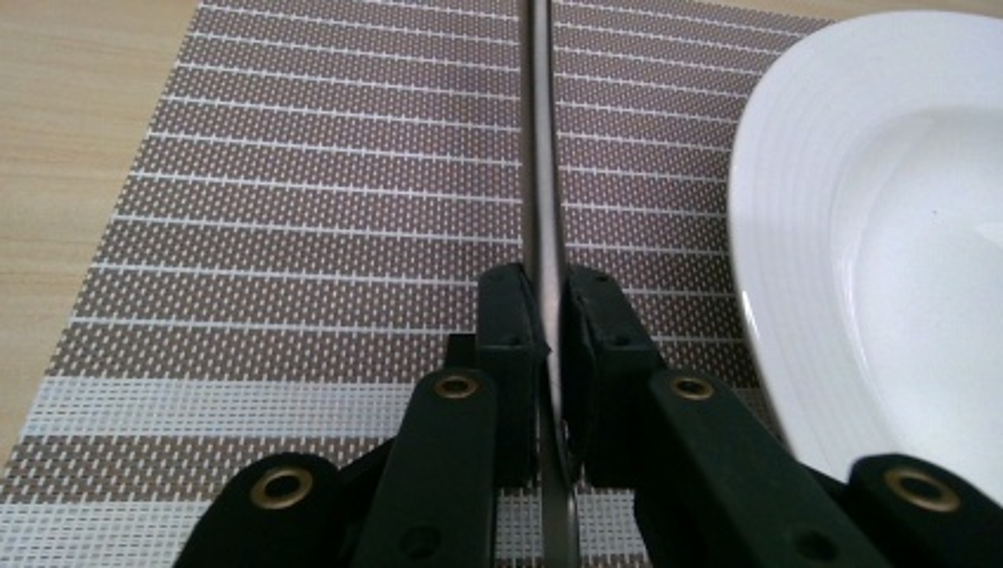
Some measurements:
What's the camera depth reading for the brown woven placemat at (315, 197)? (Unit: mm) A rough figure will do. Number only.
128

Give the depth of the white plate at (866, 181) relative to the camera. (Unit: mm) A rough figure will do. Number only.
135

